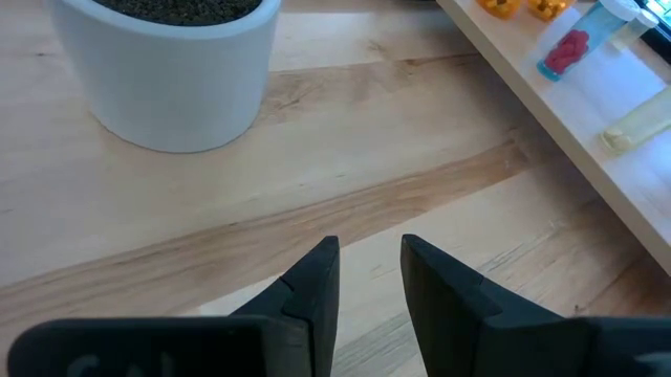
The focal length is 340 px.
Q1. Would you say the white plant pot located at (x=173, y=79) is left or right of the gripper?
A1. Left

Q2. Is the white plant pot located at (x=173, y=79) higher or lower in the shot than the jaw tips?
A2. Higher

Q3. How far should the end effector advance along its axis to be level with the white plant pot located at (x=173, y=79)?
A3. 4.5 cm

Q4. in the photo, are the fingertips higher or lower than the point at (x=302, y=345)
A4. Higher

